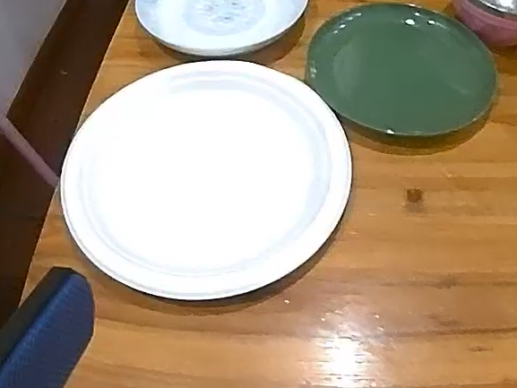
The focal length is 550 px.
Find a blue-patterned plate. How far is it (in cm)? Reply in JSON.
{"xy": [222, 1], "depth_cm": 57.6}
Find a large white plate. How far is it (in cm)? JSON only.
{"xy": [205, 178], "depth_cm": 43.2}
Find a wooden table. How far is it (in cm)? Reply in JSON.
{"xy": [411, 370], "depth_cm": 33.4}
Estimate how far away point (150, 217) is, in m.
0.40
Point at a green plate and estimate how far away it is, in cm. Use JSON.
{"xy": [401, 69], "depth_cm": 51.3}
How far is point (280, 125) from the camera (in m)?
0.46
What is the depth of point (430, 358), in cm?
33.9
